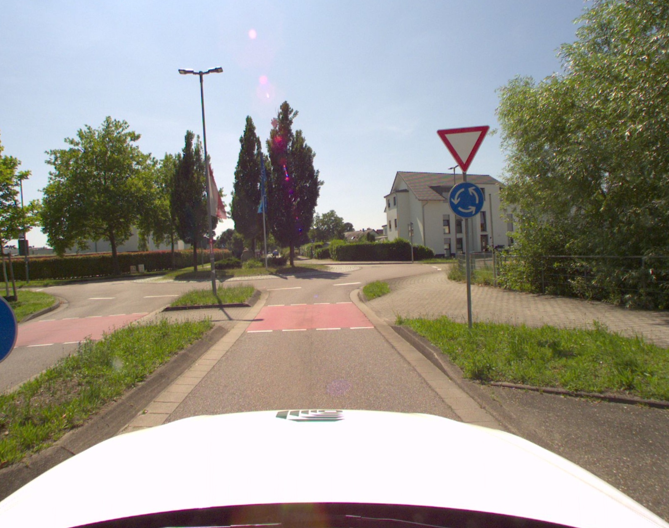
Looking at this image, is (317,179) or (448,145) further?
(317,179)

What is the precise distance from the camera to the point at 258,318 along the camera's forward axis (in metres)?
9.99

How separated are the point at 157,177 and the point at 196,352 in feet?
136

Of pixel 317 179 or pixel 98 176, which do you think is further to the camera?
pixel 98 176

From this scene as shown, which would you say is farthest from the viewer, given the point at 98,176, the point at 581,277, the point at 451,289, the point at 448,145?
the point at 98,176

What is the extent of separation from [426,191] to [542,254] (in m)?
38.8

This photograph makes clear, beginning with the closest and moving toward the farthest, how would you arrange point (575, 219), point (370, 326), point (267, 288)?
point (370, 326) → point (575, 219) → point (267, 288)

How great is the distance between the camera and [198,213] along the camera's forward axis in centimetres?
2739

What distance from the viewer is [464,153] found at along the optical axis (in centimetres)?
689

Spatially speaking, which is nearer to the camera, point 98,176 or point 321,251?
point 98,176

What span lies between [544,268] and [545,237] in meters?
0.94

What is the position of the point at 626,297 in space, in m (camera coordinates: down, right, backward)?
(0.63, 5.62, -8.45)

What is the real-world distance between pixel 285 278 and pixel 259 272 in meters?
3.67

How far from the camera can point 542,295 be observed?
10745 millimetres

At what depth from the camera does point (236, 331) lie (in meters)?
8.33

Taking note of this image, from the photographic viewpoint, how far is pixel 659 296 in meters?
8.52

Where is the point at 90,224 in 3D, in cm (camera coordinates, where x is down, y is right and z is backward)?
(-375, -2392, -3793)

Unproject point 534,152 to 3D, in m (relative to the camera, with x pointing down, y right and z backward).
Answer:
(-2.87, 5.12, -11.00)

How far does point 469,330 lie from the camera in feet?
20.8

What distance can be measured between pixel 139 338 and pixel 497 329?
5.50 m

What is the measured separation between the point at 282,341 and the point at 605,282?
25.1 ft

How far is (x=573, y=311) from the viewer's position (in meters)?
8.26

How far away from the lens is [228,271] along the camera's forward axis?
25.8 m
